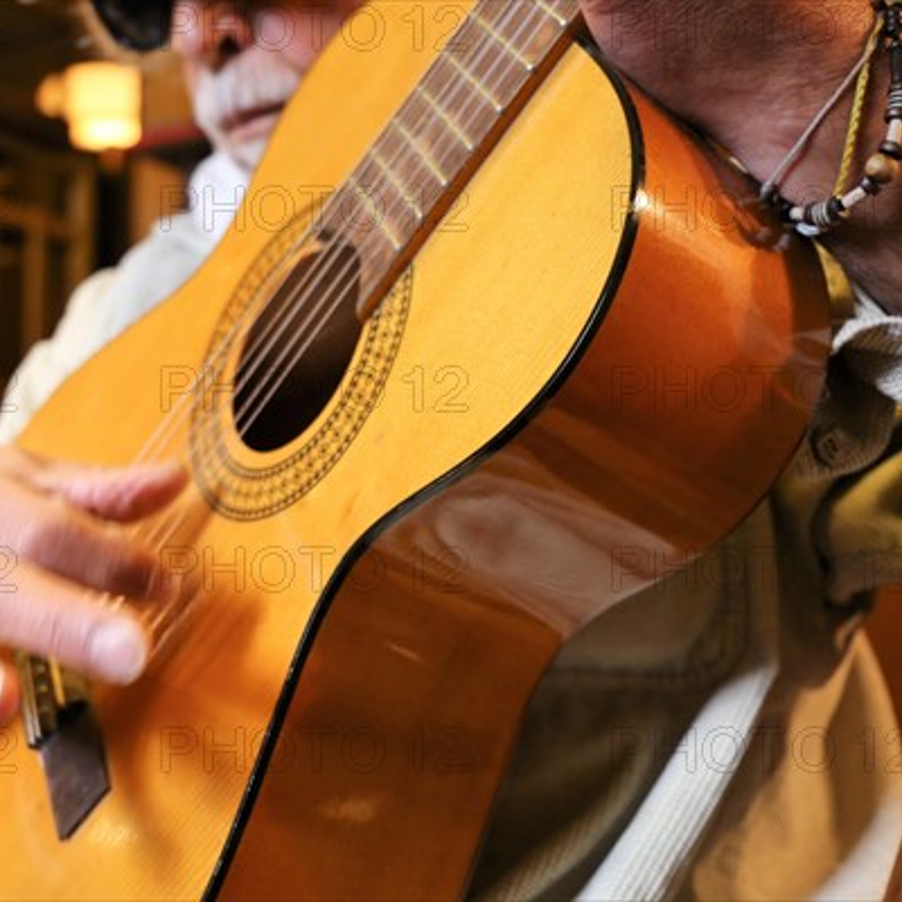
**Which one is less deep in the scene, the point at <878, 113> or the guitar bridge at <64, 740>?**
The point at <878, 113> is closer to the camera.

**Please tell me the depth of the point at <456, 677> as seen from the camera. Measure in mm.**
The point at <456, 677> sits about 742 mm away.

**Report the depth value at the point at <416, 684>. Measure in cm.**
Somewhere near 73.3 cm.

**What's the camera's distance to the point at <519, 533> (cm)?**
It's roughly 68.9 cm from the lens.

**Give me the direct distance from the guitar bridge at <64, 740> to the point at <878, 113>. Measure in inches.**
Straight line: 17.1 in.

